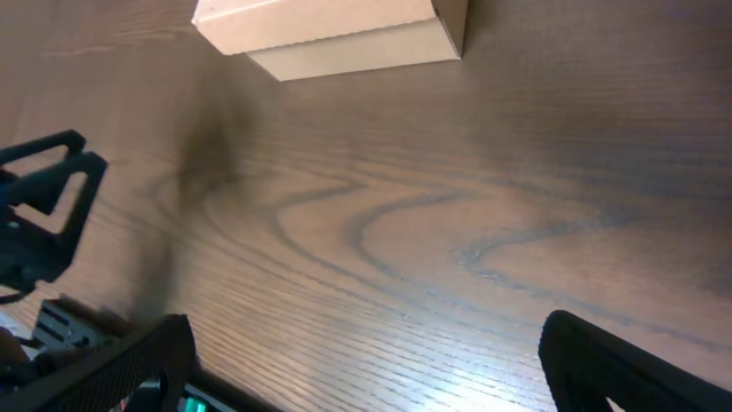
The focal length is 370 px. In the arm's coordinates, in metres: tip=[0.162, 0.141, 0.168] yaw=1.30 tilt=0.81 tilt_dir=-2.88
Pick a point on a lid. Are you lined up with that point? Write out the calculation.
Lid: pixel (253, 24)
Going straight down, the gripper lands at: (491, 314)
Error right in the image ≈ -0.142 m
Error up in the image ≈ 0.213 m
Image right, in the arm's axes = (cos(yaw), sin(yaw)) = (cos(1.30), sin(1.30)) = (0.267, 0.964)
Image up, in the arm's axes = (-sin(yaw), cos(yaw)) = (-0.964, 0.267)
Move = error right · image right + error up · image up = -0.142 · (0.267, 0.964) + 0.213 · (-0.964, 0.267) = (-0.243, -0.080) m
Goal = tip + move = (0.162, 0.141) + (-0.243, -0.080) = (-0.081, 0.061) m
Length of the move = √((-0.243)² + (-0.080)²) = 0.256 m
Lined up (within 0.02 m)? 0.256 ≥ 0.02, so no
